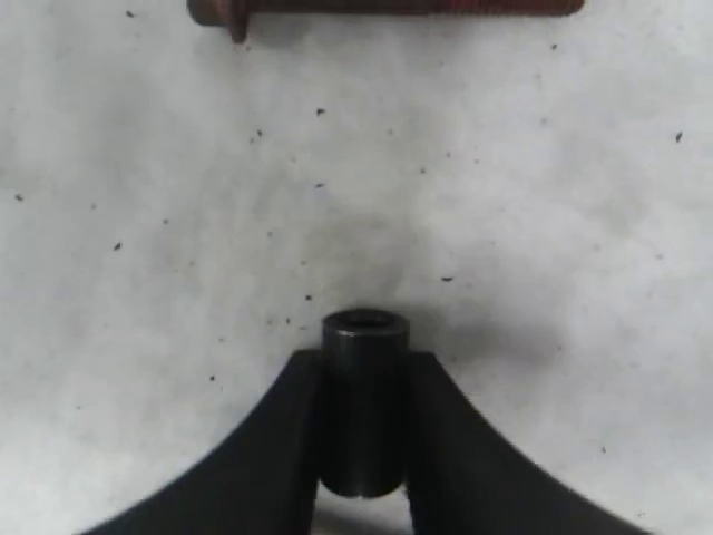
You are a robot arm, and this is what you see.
Range to the spot at (351, 96)? A rough figure will do.
about 11 cm
How far into the scene is the white bench cover at pixel (535, 223), counting from the camera? A rough figure will do.
about 12 cm
Figure out the depth difference between the spot at (201, 397) and the closer sleeve at pixel (364, 428)
A rough figure will do.
about 2 cm
Tell me the distance from the camera to the spot at (371, 137). A rough figure will do.
about 12 cm
camera to the spot at (17, 314) distance pls
A rough figure will do.
about 12 cm
